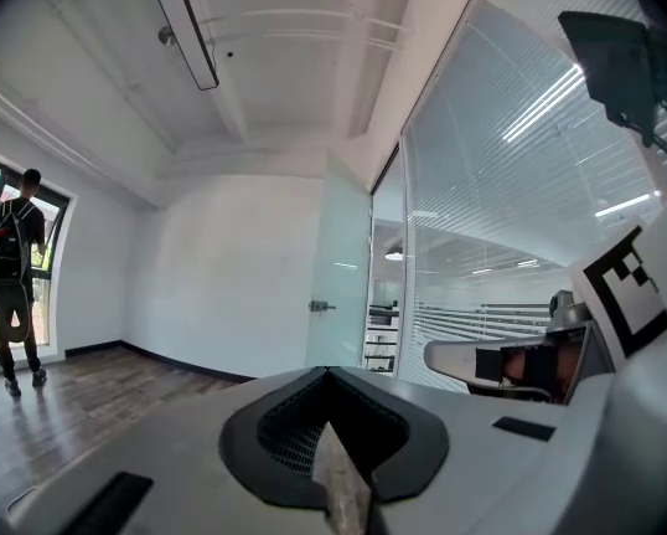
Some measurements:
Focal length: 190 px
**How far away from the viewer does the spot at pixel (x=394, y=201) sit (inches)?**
87.5 in

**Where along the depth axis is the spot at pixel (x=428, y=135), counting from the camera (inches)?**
34.0 in

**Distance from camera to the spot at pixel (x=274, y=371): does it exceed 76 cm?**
yes

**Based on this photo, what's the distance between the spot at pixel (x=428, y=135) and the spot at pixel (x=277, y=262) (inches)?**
67.8 in

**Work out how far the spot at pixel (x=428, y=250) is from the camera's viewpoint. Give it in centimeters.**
89.6 cm

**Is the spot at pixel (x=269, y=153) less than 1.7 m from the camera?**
no

